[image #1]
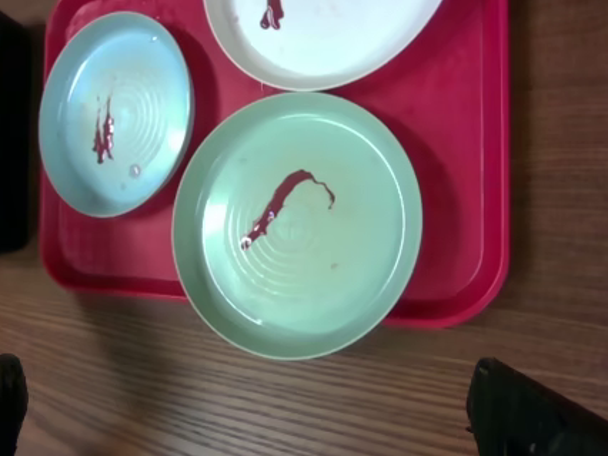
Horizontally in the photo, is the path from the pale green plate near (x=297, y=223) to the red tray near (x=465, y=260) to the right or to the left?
right
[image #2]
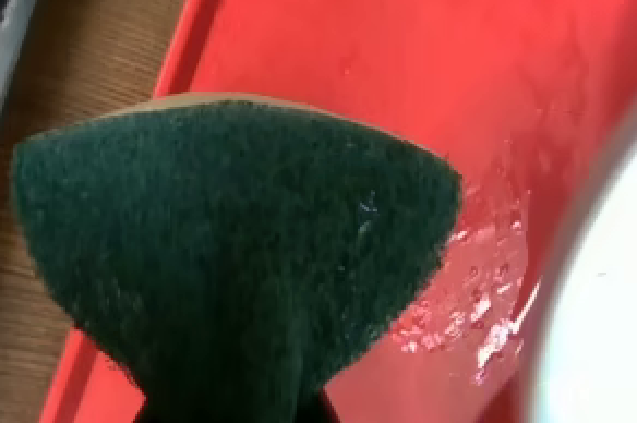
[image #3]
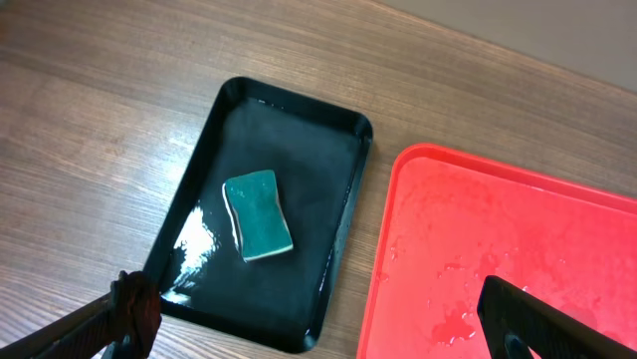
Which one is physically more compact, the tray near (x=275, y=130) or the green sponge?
the green sponge
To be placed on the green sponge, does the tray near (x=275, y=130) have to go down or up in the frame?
down
